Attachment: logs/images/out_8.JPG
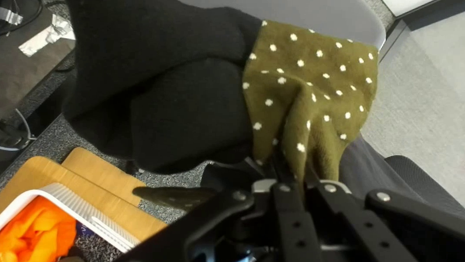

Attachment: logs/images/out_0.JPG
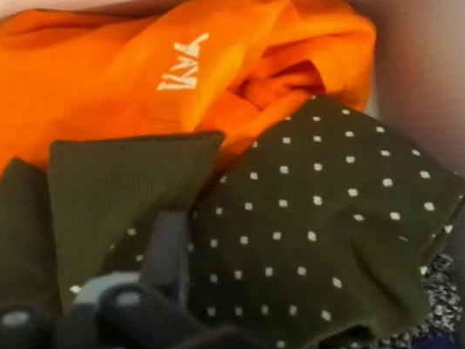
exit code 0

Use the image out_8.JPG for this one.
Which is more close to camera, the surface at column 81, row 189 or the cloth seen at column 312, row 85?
The cloth seen at column 312, row 85
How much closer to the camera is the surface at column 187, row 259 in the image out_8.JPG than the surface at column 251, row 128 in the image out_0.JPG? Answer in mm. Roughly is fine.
195mm
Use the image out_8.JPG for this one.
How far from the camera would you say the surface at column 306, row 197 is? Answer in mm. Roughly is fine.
Around 140mm
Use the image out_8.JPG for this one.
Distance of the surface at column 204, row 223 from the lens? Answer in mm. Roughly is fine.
Around 104mm
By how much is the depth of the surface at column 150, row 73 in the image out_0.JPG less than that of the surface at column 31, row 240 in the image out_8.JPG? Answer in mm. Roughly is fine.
226mm
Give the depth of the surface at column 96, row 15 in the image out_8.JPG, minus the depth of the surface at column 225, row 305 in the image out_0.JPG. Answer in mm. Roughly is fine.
-118mm
